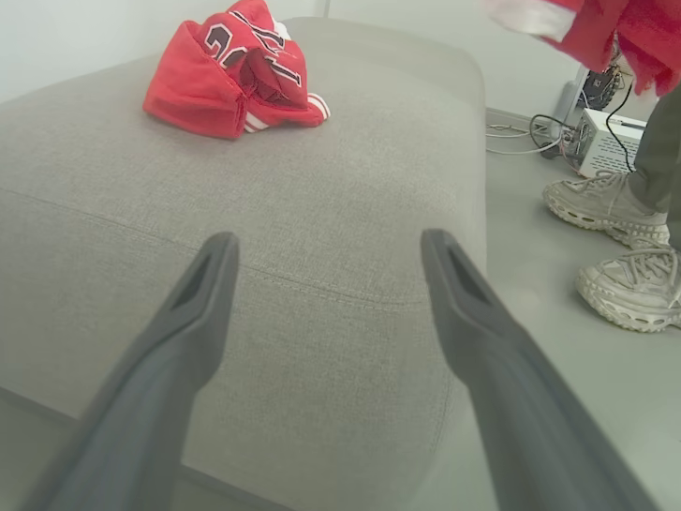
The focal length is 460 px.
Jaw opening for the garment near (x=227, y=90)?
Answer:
10.3 cm
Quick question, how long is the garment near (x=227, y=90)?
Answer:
15.4 cm
